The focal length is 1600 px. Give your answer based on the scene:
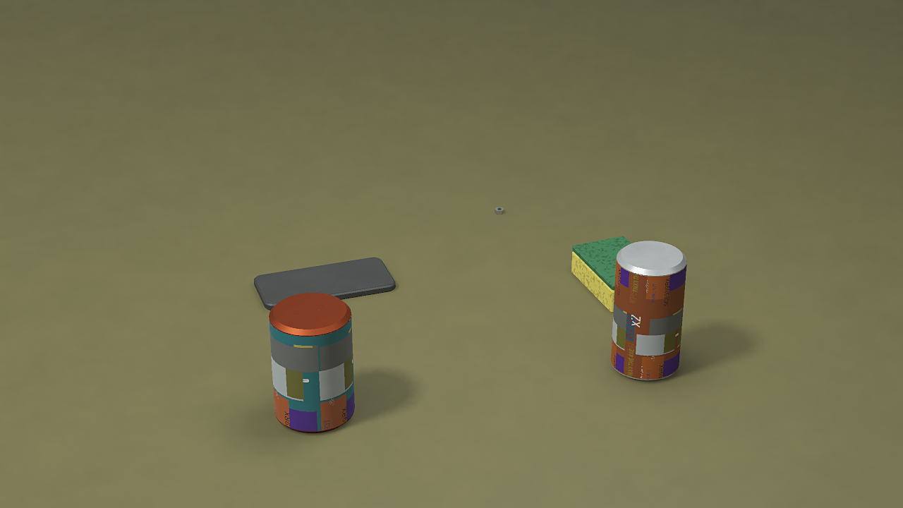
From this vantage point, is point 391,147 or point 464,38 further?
point 464,38

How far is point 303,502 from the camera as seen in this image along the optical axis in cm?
136.8

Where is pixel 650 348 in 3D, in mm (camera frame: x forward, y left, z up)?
(1514, -188, -89)

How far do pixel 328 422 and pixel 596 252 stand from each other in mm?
392

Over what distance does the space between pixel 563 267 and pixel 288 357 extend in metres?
0.42

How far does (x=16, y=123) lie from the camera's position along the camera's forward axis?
6.848 ft

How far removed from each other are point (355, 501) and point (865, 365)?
0.53 meters

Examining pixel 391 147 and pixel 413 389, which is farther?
pixel 391 147

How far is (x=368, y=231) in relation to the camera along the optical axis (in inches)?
71.46

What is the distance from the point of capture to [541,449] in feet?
4.71

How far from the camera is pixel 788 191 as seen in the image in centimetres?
190.4

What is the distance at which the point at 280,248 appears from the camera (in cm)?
177.9

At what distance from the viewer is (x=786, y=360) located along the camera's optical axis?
1.57 metres

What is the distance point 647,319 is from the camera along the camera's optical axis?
4.918 ft

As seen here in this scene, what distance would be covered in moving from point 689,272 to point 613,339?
0.725 feet

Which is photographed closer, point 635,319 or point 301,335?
point 301,335

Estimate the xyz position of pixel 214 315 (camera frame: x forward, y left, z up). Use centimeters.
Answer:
(164.7, 24.4, -6.4)
